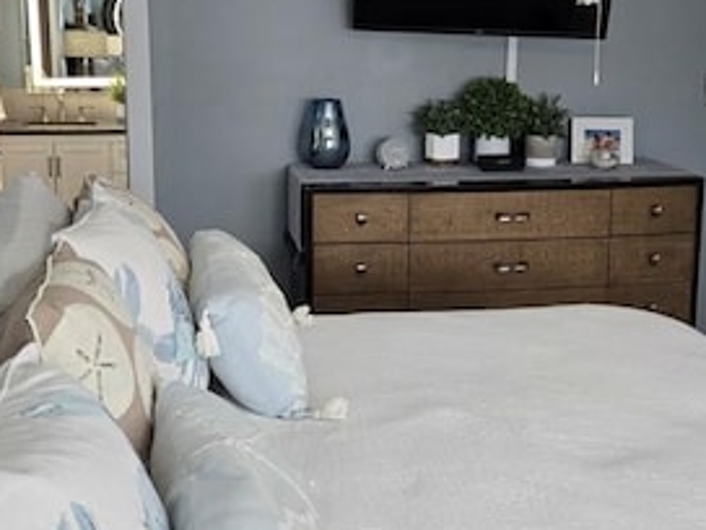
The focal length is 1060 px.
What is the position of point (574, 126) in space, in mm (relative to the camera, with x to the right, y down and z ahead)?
(908, -569, 4285)

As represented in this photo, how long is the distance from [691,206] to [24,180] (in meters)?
2.53

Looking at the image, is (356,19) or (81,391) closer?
(81,391)

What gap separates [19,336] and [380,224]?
237 cm

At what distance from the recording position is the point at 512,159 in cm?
419

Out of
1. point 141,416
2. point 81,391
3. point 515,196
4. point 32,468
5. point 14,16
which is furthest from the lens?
point 14,16

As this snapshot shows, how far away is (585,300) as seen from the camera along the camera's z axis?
400cm

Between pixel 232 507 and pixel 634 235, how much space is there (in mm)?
2978

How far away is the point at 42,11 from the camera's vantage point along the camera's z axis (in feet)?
20.6

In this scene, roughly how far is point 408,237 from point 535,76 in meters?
0.98

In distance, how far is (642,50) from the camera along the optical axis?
4319 mm

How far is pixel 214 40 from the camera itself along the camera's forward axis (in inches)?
159

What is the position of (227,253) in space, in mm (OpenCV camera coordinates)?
(-288, -29, 2444)

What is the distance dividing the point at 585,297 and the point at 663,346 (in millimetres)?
1430

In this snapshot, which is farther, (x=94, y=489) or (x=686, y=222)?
(x=686, y=222)

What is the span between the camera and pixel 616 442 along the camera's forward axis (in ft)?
6.64

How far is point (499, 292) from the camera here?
3931mm

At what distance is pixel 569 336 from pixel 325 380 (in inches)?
27.1

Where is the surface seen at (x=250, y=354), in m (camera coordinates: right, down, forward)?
(-0.20, 0.17, 2.11)

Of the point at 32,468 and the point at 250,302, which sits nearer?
the point at 32,468

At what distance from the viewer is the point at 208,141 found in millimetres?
4130

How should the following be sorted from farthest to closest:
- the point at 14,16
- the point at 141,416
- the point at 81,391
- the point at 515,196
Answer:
the point at 14,16 → the point at 515,196 → the point at 141,416 → the point at 81,391

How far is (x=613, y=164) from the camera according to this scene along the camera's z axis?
4246 millimetres
